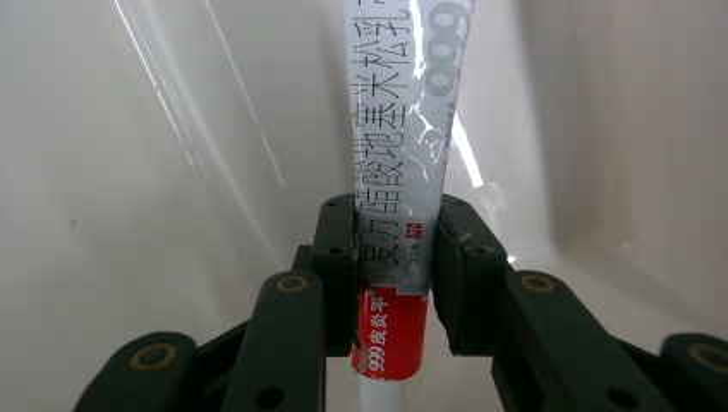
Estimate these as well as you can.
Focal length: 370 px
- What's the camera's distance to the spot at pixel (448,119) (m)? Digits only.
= 0.082
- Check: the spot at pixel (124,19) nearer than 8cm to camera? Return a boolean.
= False
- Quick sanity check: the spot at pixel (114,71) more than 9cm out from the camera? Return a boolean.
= True
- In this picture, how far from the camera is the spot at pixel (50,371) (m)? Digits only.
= 0.178
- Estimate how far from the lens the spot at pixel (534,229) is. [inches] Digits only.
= 6.1
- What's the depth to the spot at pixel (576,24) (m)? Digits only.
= 0.130
